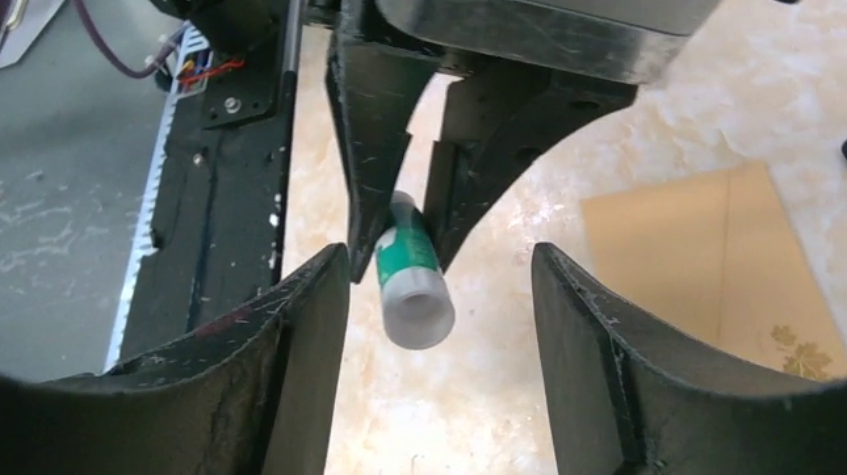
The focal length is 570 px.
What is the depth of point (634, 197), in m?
0.351
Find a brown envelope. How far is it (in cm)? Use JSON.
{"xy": [697, 252], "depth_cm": 32.2}
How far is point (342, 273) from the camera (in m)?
0.135
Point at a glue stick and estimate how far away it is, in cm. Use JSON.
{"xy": [419, 312], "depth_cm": 15.1}
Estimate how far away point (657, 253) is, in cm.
32.9
